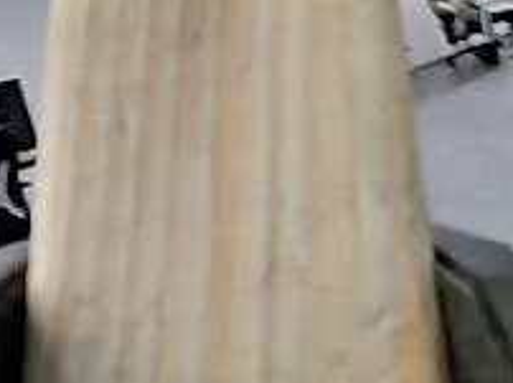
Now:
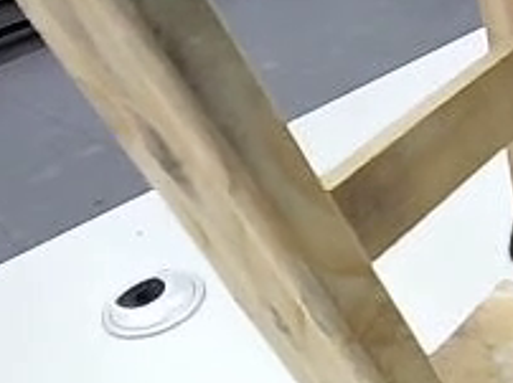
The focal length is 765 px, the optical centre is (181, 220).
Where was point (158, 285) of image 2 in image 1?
out of view
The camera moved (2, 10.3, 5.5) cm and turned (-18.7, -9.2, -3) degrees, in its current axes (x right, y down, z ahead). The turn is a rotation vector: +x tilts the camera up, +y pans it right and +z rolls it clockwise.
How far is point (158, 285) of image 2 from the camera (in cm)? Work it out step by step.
Match in image 1: out of view, so can't triangulate
Depth ≈ 44.5 cm
